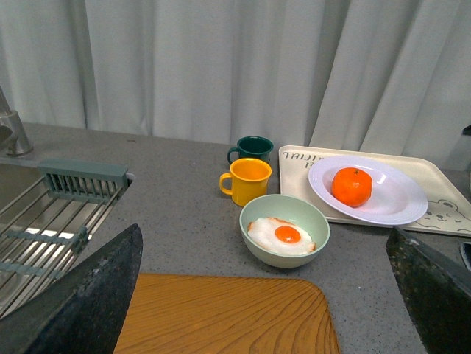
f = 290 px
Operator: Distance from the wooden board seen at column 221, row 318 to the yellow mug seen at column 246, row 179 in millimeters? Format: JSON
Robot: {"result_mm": 234}
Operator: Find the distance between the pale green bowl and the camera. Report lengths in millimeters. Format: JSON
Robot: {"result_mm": 391}
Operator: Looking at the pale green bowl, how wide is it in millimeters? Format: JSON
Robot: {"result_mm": 127}
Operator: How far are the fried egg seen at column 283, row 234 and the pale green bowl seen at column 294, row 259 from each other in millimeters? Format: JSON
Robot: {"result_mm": 68}
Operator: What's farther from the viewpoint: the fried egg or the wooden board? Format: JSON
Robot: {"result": "fried egg"}
